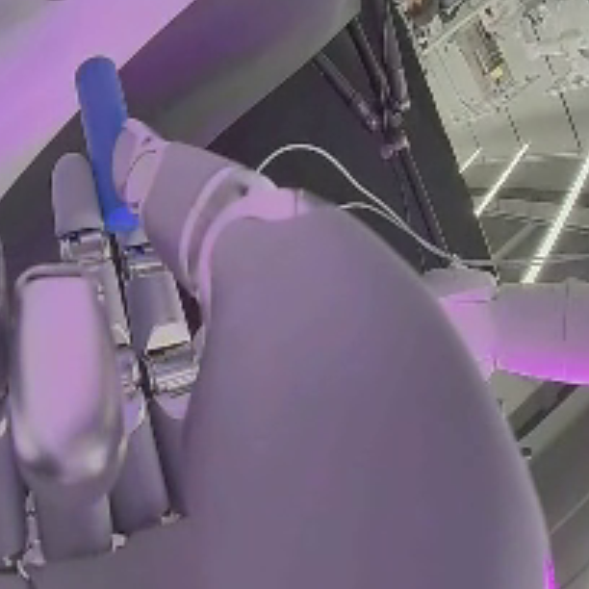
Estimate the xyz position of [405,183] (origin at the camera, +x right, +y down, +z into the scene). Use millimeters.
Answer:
(199, -156, 671)

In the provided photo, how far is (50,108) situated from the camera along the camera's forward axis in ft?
0.573

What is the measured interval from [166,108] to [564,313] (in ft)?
1.427

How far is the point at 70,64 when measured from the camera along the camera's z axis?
0.158 m

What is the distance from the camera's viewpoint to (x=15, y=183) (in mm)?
209

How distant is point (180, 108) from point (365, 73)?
44.4 centimetres

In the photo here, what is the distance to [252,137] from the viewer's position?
2.036ft

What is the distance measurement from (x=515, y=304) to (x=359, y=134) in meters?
0.369

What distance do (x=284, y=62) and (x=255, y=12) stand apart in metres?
0.223

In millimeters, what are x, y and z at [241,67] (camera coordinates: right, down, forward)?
(-54, -195, 388)

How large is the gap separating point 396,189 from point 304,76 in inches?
8.98

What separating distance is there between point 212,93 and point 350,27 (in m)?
0.407

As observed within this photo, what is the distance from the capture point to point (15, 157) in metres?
0.184

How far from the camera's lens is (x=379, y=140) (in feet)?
2.188

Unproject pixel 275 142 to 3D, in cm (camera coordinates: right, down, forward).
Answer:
(-2.9, -20.1, 62.7)

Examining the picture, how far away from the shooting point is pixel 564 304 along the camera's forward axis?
0.368 metres

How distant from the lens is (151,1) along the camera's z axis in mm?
168

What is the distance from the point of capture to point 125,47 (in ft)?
0.615
